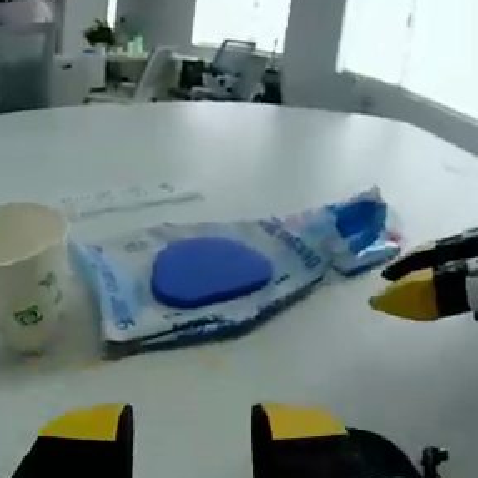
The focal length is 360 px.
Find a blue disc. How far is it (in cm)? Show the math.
Location: (204, 270)
Edges: (152, 272), (272, 272)
Size in the image = 272 - 152 = 120 px
Physical size ~ 9.6 cm
Distance from the camera = focal length * physical size / size in the image = 360 * 9.6 / 120 = 28.8 cm
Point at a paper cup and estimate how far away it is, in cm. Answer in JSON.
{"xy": [12, 248], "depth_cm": 21.2}
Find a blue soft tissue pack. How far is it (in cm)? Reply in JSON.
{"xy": [348, 237], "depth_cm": 34.1}
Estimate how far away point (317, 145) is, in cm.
60.3
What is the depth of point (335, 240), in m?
0.324
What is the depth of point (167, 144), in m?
0.548
